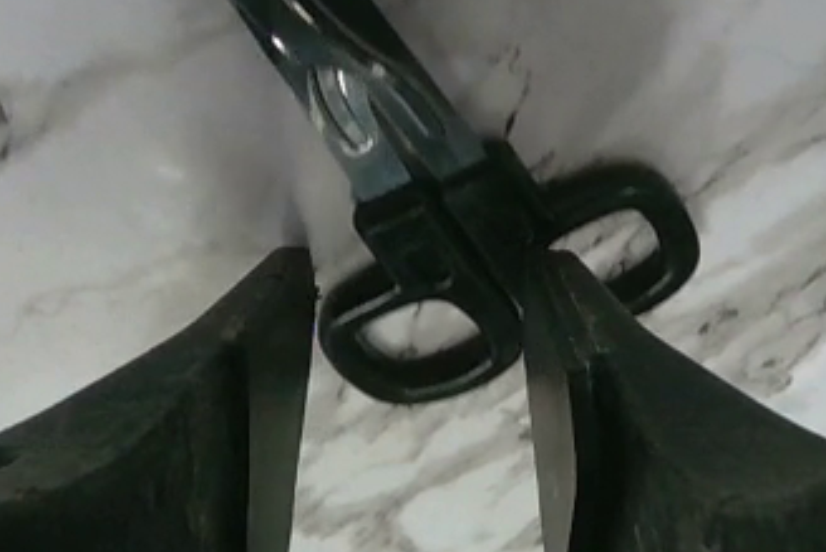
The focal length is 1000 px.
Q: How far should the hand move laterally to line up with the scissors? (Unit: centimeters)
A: Right: 0.5 cm.
